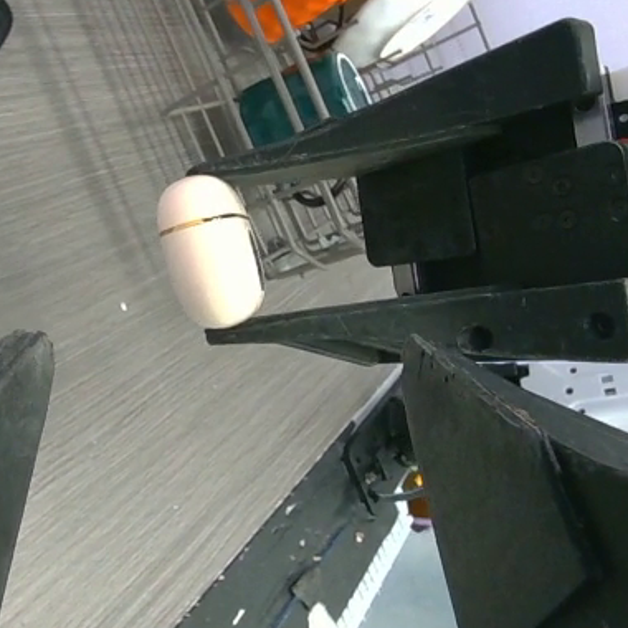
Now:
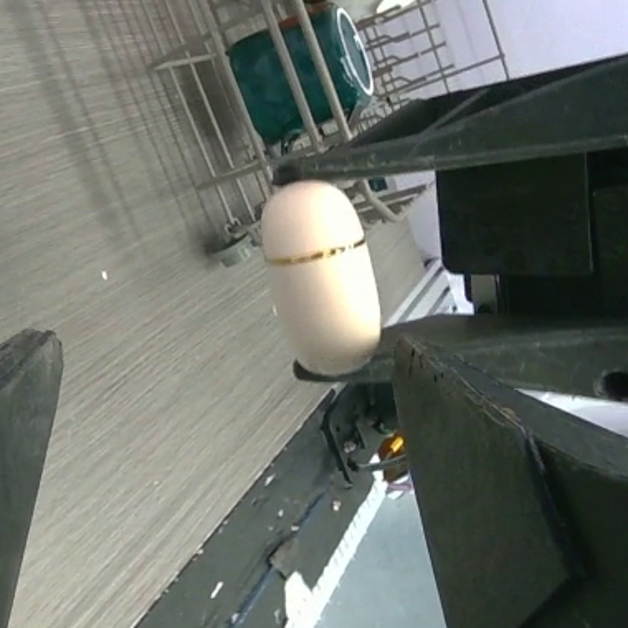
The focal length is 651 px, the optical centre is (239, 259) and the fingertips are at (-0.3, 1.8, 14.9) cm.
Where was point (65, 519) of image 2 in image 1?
[87, 539]
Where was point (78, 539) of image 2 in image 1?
[100, 559]
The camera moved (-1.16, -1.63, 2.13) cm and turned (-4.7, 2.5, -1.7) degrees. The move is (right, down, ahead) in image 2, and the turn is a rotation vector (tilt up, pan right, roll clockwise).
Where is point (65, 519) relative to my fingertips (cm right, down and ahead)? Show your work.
Match in image 1: (87, 539)
Lens distortion: small
With the camera's turn undone = (87, 539) rotated by (4.7, -2.5, 1.7) degrees = (55, 476)
Shift in y = 476 - 519 = -43 px
Pixels from centre = 476 - 259 = 217 px
Depth = (focal length * move down - pixels from centre * move ahead) / shift = (651 * (-1.63) - 217 * 2.13) / (-43) = (-1061.13 - 462.21) / (-43) = -1523.34 / (-43) = 35.4 cm
Right of the camera = (x - centre x) * depth / focal length = (65 - 239) * 35.4 / 651 = -9.5 cm
Down from the camera = (y - centre y) * depth / focal length = (519 - 259) * 35.4 / 651 = 14.1 cm
From the fingertips = (right, down, depth) - fingertips = (-9.5, 14.1, 35.4) - (-0.3, 1.8, 14.9) = (-9.2, 12.3, 20.5) cm
Between the fingers? no
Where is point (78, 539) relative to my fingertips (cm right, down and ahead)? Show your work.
Match in image 1: (100, 559)
Lens distortion: small
With the camera's turn undone = (100, 559) rotated by (4.7, -2.5, 1.7) degrees = (67, 495)
Shift in y = 495 - 539 = -44 px
Pixels from centre = 495 - 259 = 236 px
Depth = (focal length * move down - pixels from centre * move ahead) / shift = (651 * (-1.63) - 236 * 2.13) / (-44) = (-1061.13 - 502.68) / (-44) = -1563.81 / (-44) = 35.5 cm
Right of the camera ≈ -8.9 cm
Down from the camera ≈ 15.4 cm
From the fingertips = (right, down, depth) - fingertips = (-8.9, 15.4, 35.5) - (-0.3, 1.8, 14.9) = (-8.6, 13.6, 20.6) cm
Between the fingers? no
